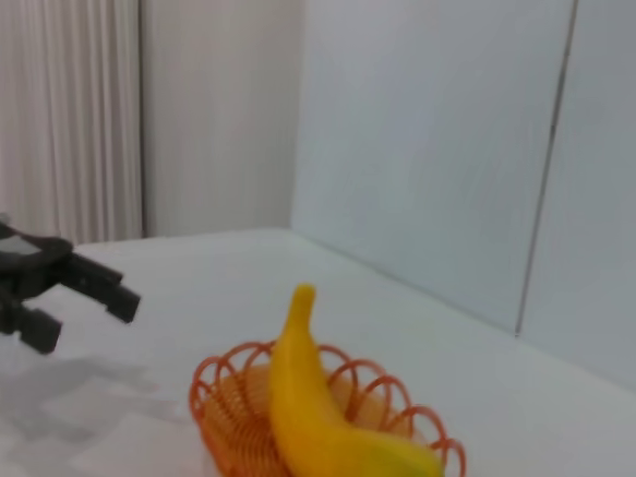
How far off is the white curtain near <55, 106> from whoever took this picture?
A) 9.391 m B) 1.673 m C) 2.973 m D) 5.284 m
B
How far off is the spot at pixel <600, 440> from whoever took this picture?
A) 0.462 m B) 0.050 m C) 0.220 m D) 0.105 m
A
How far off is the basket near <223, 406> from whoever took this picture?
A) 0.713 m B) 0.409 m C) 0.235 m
B
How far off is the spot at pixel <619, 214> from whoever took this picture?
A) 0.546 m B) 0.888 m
A
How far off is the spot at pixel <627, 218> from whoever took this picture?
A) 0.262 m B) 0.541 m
B
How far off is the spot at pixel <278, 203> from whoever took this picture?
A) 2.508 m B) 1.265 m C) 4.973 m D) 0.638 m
B
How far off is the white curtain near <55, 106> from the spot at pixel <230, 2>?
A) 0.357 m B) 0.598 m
B
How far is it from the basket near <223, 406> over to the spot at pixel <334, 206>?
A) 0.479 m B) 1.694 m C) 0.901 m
A
